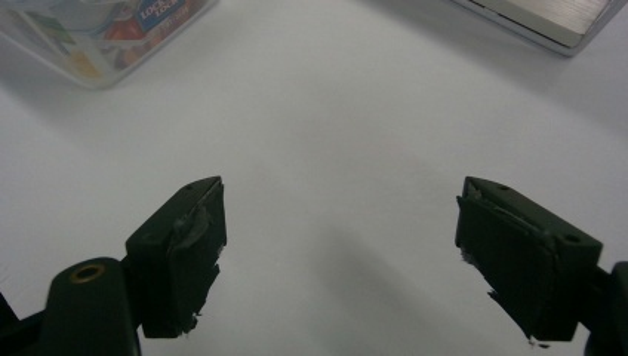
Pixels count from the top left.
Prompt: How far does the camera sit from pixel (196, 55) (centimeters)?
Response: 20.5

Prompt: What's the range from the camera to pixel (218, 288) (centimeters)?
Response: 14.3

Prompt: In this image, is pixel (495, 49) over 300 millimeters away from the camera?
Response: no

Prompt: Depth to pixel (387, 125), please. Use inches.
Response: 7.1

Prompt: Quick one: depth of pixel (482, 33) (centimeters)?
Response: 21.3

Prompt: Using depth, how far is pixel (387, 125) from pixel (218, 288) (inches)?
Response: 4.8

